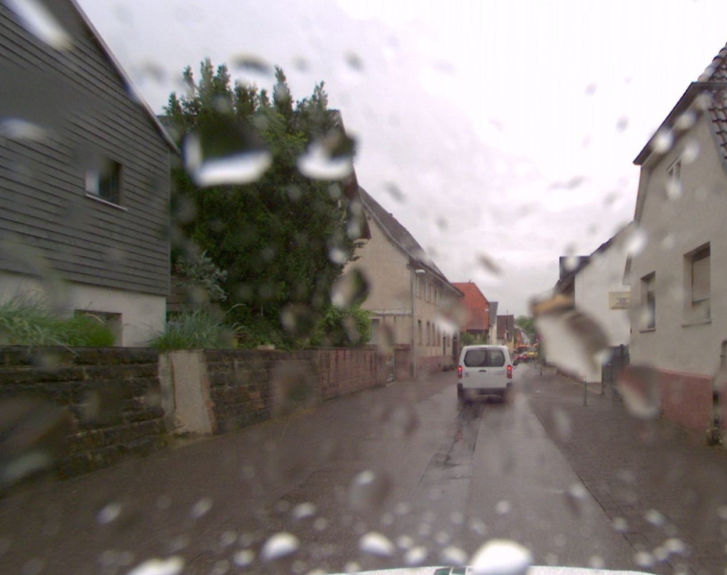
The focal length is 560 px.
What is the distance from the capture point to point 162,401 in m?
8.55

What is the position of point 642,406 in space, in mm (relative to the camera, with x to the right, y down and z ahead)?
(6782, 2821, 12576)

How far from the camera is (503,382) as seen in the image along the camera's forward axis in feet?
54.0

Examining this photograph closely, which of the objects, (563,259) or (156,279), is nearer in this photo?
(156,279)

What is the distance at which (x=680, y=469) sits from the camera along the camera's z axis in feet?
20.4

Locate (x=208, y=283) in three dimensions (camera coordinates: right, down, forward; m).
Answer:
(-2.93, -0.02, 12.03)

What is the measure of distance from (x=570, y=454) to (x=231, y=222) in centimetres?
868

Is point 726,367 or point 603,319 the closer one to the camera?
point 726,367

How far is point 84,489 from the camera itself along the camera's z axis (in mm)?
6249

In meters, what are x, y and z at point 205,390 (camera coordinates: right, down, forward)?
(-2.57, 1.75, 10.06)

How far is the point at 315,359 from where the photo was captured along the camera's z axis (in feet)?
49.8

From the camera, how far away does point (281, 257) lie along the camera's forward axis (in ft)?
44.9

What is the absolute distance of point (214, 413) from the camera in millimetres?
9960

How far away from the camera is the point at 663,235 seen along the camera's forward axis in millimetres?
11582

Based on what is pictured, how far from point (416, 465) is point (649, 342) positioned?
793 cm

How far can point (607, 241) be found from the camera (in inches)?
1007

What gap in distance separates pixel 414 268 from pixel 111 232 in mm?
25428

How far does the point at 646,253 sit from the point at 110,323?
36.8 feet

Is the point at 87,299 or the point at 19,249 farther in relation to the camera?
the point at 87,299

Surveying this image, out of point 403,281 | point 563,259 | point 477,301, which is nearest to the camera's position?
point 403,281

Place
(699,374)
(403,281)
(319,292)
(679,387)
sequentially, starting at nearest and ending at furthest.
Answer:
(699,374)
(679,387)
(319,292)
(403,281)

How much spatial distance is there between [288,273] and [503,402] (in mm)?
7463

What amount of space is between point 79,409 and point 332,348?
32.5 ft
